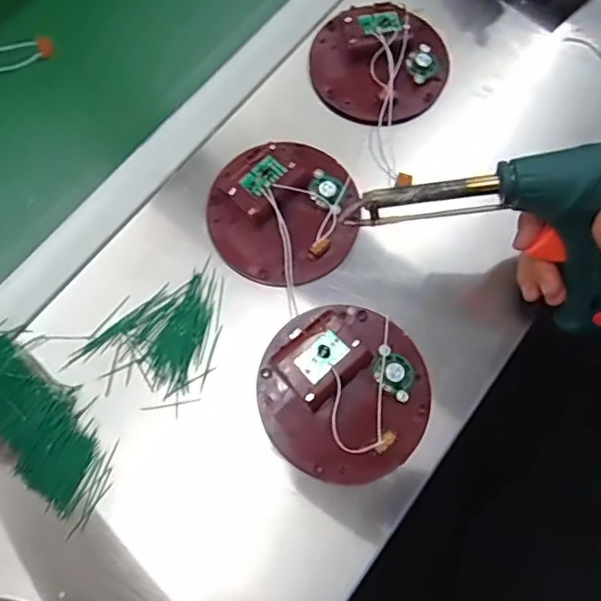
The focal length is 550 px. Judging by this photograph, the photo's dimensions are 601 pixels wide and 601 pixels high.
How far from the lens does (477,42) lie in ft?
1.66

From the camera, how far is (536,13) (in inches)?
19.90

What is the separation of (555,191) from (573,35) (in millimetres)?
256

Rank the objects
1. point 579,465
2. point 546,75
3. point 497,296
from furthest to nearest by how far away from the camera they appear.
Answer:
point 579,465 > point 546,75 > point 497,296

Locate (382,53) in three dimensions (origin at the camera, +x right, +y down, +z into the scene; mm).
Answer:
(69, -215, 462)

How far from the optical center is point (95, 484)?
39.1cm

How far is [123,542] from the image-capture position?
0.52m

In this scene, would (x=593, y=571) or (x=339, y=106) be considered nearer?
(x=339, y=106)

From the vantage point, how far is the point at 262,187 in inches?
16.70

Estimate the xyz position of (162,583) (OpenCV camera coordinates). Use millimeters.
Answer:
(-129, 255, 523)

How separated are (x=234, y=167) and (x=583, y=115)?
345mm

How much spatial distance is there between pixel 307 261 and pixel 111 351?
0.16 meters

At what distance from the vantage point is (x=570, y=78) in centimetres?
50.2

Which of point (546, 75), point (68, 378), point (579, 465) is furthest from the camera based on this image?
point (579, 465)

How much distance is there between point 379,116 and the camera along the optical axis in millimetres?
461

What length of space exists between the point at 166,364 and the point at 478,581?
1.233ft

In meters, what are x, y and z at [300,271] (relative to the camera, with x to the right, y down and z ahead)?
(-0.002, -0.026, 0.427)

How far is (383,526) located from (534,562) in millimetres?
143

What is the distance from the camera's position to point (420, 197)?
1.151ft

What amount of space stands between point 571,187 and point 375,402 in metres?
0.19

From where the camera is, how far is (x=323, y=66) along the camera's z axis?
478mm

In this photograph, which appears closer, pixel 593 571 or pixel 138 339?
pixel 138 339

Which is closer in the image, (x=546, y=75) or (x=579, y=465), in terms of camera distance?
(x=546, y=75)
